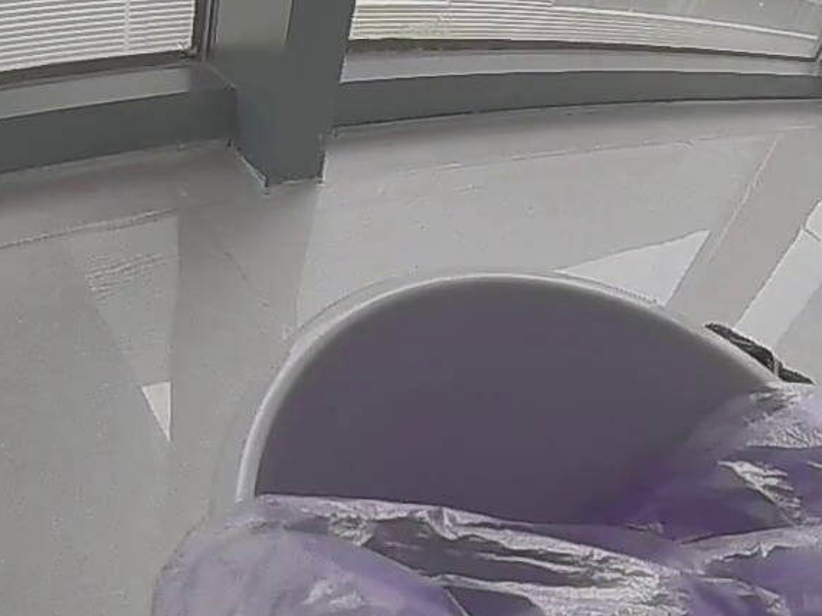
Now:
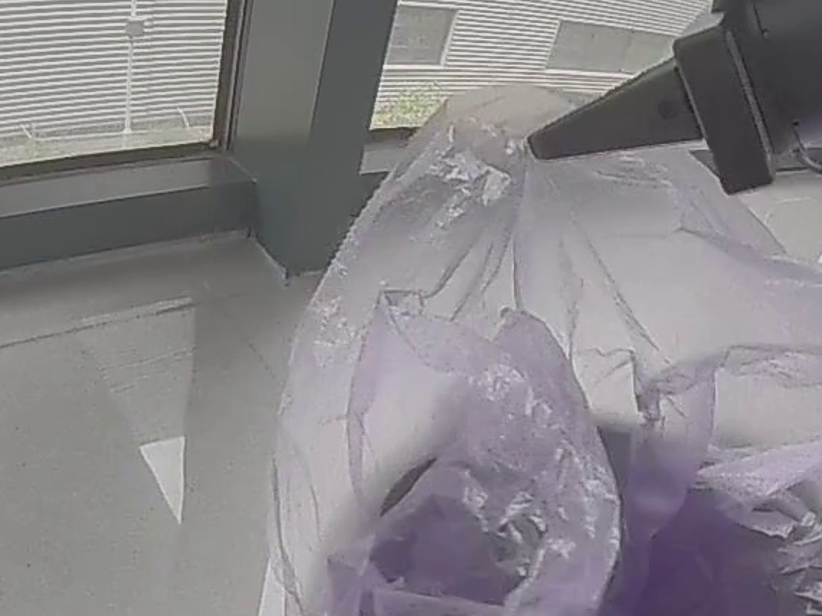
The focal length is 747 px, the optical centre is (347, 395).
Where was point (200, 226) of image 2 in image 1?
[179, 134]
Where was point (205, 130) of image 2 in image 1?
[183, 38]
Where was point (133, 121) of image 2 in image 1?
[120, 44]
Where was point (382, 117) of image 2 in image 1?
[363, 28]
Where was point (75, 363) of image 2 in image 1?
[50, 279]
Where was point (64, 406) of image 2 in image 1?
[36, 320]
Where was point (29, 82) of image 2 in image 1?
[11, 2]
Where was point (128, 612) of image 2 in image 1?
[90, 522]
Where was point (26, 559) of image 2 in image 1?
out of view
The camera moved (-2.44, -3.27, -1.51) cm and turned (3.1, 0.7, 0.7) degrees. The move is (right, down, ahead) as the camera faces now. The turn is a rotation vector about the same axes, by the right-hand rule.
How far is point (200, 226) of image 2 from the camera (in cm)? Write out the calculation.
Same point in image 1: (179, 134)
Lens distortion: too large to triangulate
Estimated depth: about 72.6 cm
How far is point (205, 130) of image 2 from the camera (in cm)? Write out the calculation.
Same point in image 1: (183, 38)
Lens distortion: too large to triangulate
Estimated depth: about 74.2 cm
